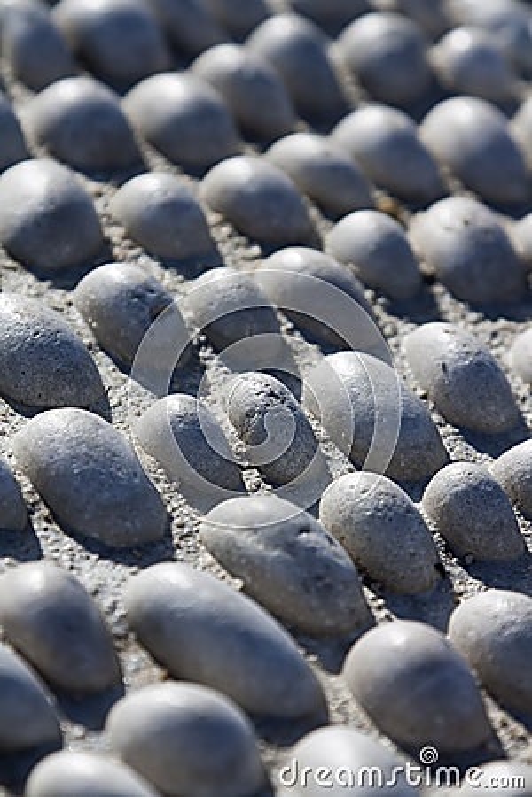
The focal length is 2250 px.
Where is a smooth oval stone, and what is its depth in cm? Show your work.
Pixel: (220, 642)
Endpoints: (130, 581), (323, 711)
Apparent size = √((323 - 130)² + (711 - 581)²) = 233 px
Actual size ≈ 6.5 cm
Depth = focal length × actual size / apparent size = 2250 × 6.5 / 233 = 62.8 cm
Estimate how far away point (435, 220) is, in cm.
82.8
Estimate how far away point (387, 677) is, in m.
0.632
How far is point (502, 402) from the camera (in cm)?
75.6
